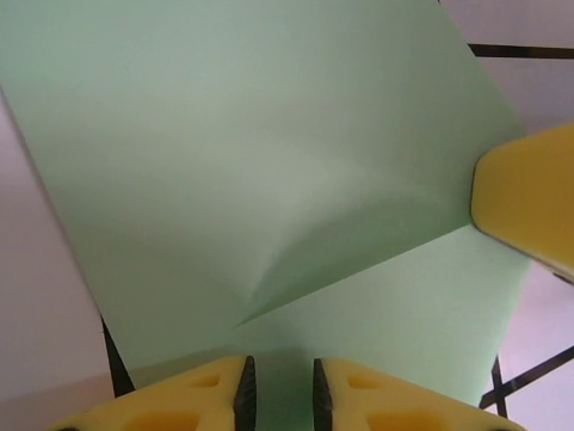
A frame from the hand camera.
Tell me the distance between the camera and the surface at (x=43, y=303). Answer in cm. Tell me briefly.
Around 8.0 cm.
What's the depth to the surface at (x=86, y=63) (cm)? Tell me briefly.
The depth is 8.5 cm.
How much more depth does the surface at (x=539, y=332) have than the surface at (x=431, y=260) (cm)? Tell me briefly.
by 2.3 cm
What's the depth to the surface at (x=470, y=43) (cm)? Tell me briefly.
14.1 cm, roughly.
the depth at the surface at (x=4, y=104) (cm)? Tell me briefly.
I'd say 7.8 cm.
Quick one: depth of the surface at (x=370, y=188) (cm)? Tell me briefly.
Looks like 11.7 cm.
